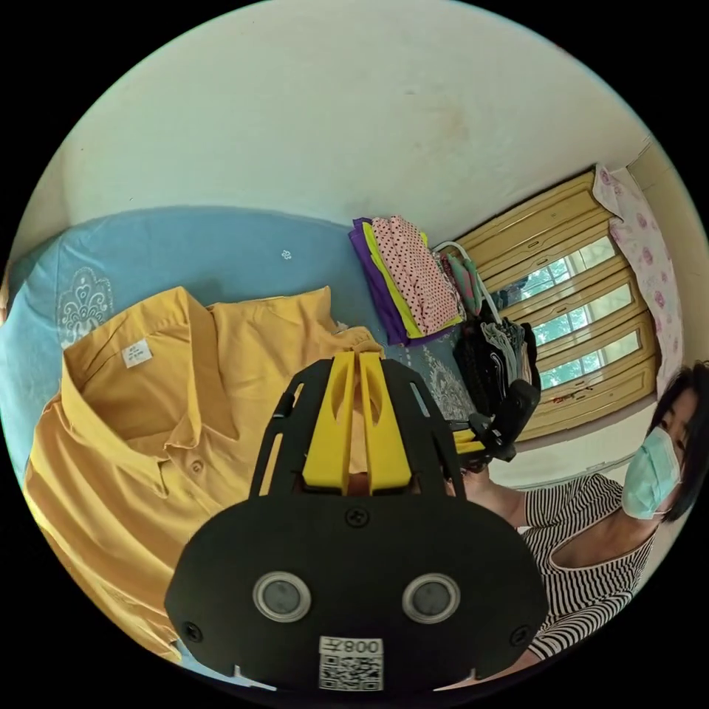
Q: depth of the blue patterned bedspread at (185, 252)
Use cm. Format: JSON
A: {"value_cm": 22.8}
Q: please estimate depth for the spot at pixel (423, 433)
Use cm. Format: JSON
A: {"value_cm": 7.5}
Q: The spot at pixel (249, 230) or the spot at pixel (196, 331): which one is nearer the camera? Format: JSON
A: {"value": "spot at pixel (196, 331)"}
Q: what is distance of the spot at pixel (430, 211) to the camera
Use cm. Format: JSON
A: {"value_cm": 75.8}
Q: Depth estimate for the spot at pixel (466, 223), please. Use cm. Format: JSON
A: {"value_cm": 104.2}
Q: Where along the depth axis is the spot at pixel (447, 405), counting from the camera? Use cm. Format: JSON
A: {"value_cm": 66.6}
Q: Measure the straight-line distance from the spot at pixel (430, 211) to the blue patterned bedspread at (185, 252). Use cm. Format: JSON
A: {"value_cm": 94.0}
Q: 5 centimetres: is the spot at pixel (390, 439) farther than that from the camera? Format: JSON
A: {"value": true}
